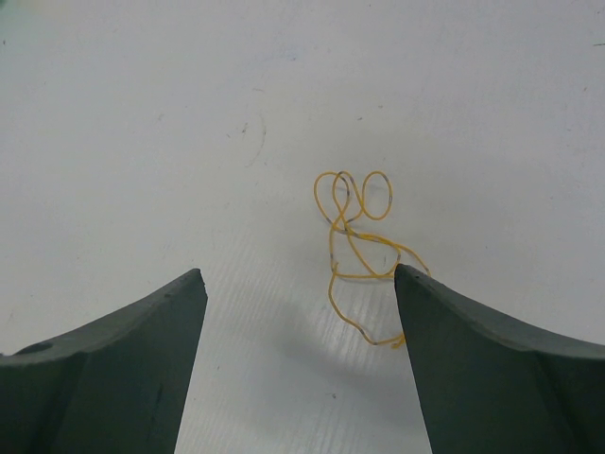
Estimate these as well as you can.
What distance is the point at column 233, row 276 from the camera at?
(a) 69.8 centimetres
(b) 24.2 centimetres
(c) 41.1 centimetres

(b) 24.2 centimetres

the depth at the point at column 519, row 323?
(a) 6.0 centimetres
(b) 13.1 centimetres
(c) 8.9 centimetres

(c) 8.9 centimetres

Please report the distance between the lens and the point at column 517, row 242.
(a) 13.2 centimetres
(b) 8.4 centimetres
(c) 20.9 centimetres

(c) 20.9 centimetres

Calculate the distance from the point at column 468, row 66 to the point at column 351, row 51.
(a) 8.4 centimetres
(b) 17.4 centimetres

(a) 8.4 centimetres

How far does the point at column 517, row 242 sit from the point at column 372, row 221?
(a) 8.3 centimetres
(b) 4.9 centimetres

(a) 8.3 centimetres

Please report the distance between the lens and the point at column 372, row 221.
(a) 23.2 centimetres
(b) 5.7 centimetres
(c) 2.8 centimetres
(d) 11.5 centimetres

(a) 23.2 centimetres

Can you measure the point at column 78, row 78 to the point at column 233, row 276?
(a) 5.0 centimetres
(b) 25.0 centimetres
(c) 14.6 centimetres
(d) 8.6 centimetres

(b) 25.0 centimetres

